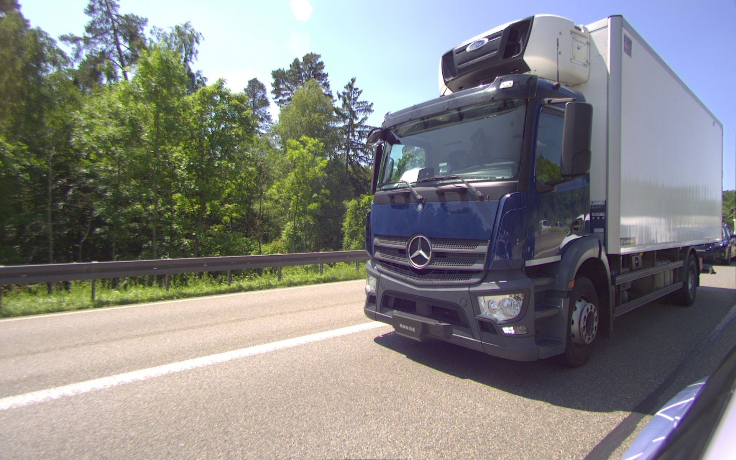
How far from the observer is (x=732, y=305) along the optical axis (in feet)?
24.0

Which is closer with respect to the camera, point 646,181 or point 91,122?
point 646,181

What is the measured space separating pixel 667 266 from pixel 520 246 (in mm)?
4435

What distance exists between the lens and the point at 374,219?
5085mm

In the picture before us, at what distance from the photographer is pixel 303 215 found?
23.4 meters

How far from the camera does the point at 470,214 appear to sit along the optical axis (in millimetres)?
3776

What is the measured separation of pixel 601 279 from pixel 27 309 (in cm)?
896

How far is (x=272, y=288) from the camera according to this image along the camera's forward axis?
8959mm

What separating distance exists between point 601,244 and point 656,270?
70.0 inches

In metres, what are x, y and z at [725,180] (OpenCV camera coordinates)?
(8.65, -1.04, 9.08)

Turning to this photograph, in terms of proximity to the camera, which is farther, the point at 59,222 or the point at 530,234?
the point at 59,222

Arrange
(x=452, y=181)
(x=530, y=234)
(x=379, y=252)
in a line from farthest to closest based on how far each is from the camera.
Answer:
(x=379, y=252), (x=452, y=181), (x=530, y=234)

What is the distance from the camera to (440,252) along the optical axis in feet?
13.3

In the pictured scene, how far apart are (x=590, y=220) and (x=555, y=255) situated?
1437mm

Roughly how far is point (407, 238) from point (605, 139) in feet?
8.97

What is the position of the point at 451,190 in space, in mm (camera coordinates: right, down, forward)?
(918, -349, 3934)

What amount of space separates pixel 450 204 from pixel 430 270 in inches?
32.7

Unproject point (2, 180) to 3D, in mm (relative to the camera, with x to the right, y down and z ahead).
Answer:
(-15905, -1911, 16770)

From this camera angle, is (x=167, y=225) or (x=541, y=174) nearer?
(x=541, y=174)

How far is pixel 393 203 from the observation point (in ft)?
15.4

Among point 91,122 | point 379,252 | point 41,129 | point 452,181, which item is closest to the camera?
point 452,181

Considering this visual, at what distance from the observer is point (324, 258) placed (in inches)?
409

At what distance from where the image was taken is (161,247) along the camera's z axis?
19.1 meters
